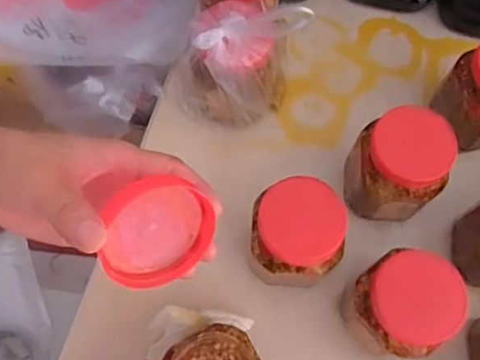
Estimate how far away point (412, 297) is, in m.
0.447
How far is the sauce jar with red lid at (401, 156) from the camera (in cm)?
52.8
